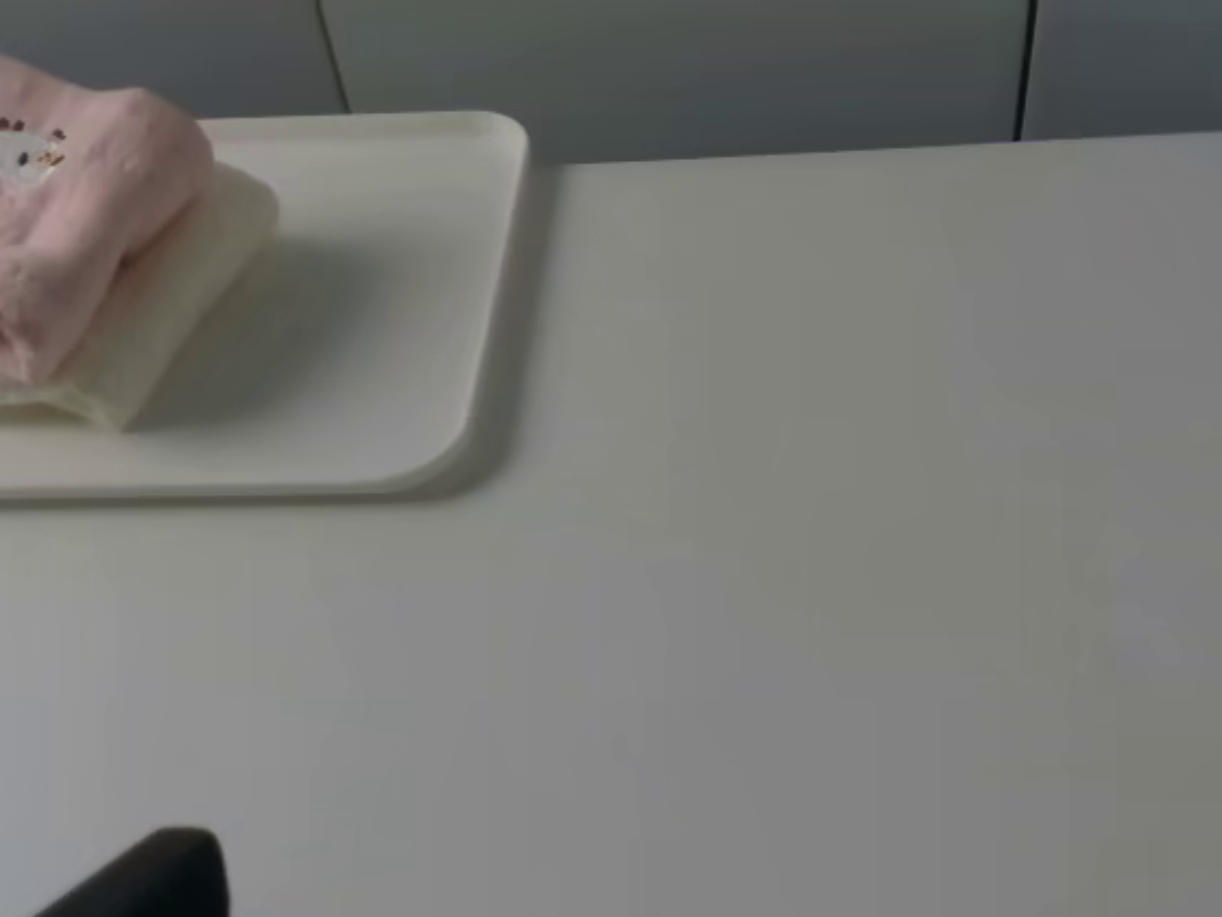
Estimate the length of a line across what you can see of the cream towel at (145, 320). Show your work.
True size ≈ 12.9 cm
Opposite edges: (51, 417), (271, 193)
Size in the image = √((271 - 51)² + (417 - 193)²) = 314 px
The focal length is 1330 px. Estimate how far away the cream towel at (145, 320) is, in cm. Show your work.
Distance = focal length · true size / size in the image = 1330 · 12.9 / 314 = 54.6 cm
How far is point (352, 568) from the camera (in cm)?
47.4
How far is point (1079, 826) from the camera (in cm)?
40.0
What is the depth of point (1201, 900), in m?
0.384
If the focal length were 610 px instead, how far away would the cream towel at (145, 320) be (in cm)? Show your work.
Distance = focal length · true size / size in the image = 610 · 12.9 / 314 = 25.1 cm
